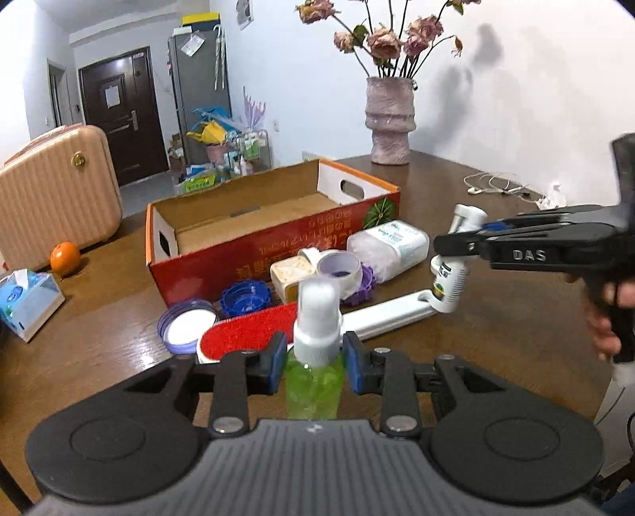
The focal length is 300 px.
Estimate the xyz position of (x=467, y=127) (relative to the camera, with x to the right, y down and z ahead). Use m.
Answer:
(0.428, -0.389, 0.696)

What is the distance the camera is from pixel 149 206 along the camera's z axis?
1.330 feet

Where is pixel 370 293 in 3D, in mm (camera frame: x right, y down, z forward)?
(55, 28, 297)

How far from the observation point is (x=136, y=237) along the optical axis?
48.8cm

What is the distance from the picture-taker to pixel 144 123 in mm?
3557

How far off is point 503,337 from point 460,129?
704mm

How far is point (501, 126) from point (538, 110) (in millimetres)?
125

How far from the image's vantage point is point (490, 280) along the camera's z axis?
31.7 cm

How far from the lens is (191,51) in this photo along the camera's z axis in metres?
2.152

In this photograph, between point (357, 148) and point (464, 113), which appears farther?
point (357, 148)

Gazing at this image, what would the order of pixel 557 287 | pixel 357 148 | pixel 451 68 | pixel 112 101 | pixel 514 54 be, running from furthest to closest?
pixel 112 101 > pixel 357 148 > pixel 451 68 > pixel 514 54 > pixel 557 287

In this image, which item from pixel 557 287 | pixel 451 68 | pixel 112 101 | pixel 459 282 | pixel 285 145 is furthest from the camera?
pixel 112 101

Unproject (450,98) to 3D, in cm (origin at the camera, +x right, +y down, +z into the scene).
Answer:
(39.1, -48.5, 69.9)

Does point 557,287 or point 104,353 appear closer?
point 104,353

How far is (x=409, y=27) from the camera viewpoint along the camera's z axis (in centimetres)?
47.7

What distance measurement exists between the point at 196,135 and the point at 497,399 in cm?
295.8

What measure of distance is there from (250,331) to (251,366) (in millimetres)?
144

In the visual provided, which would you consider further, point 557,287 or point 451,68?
point 451,68

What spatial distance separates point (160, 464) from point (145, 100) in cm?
487.5

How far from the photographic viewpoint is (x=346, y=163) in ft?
2.553

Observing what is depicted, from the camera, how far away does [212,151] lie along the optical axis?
2525mm

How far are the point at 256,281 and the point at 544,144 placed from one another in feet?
2.330

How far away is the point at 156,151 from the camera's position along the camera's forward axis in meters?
3.875
